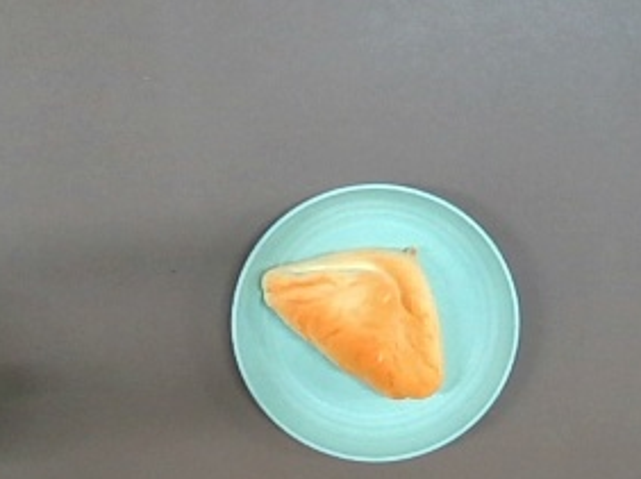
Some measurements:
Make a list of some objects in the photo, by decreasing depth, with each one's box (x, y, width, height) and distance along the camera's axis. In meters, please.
light green plate: [232, 184, 289, 277]; 0.637 m
bread slice: [261, 247, 182, 153]; 0.592 m

